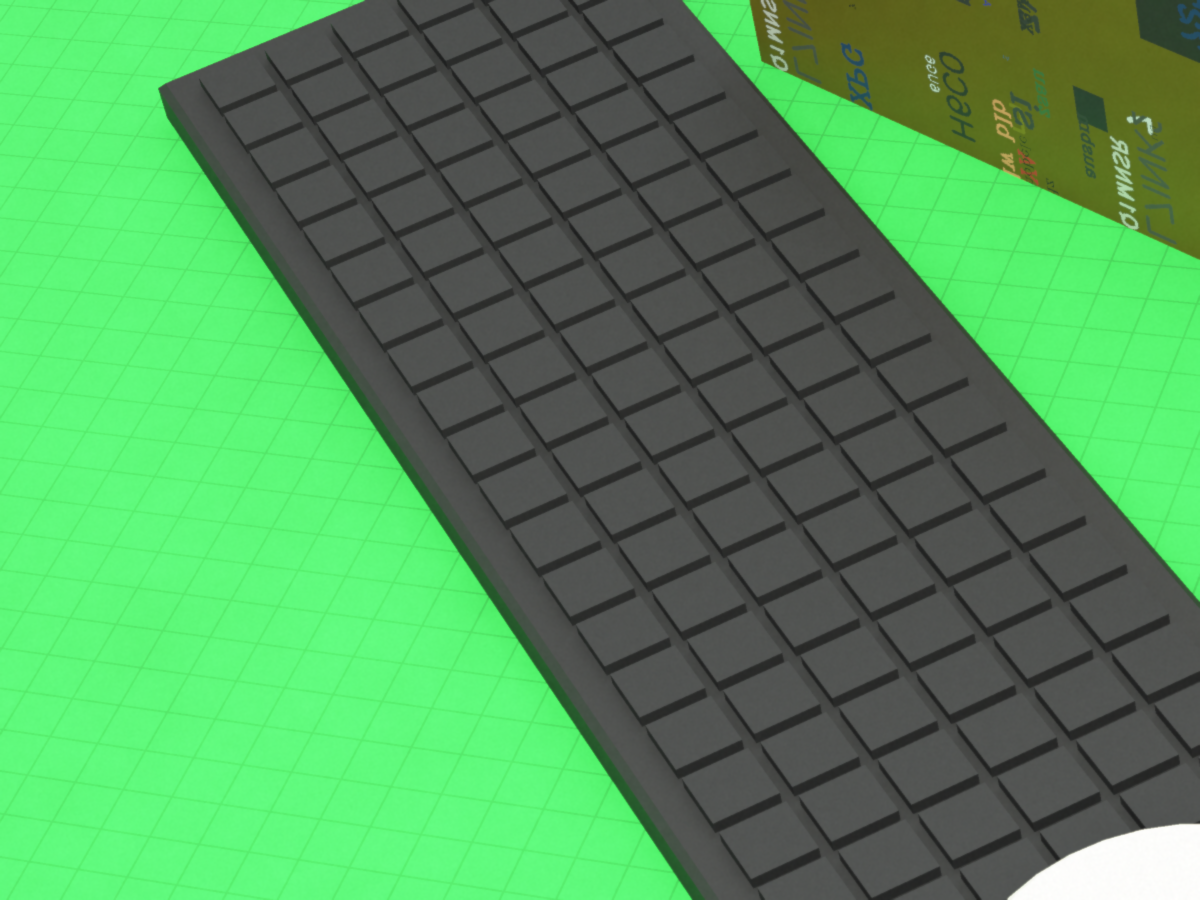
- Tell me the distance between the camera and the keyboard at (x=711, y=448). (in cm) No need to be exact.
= 109
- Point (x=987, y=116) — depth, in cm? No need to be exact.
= 116
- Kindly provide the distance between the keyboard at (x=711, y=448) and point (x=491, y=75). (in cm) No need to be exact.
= 16
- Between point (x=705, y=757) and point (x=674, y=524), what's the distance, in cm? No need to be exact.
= 8
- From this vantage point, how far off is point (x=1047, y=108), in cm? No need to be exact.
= 114
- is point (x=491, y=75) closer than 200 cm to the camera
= yes
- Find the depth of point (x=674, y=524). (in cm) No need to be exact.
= 107
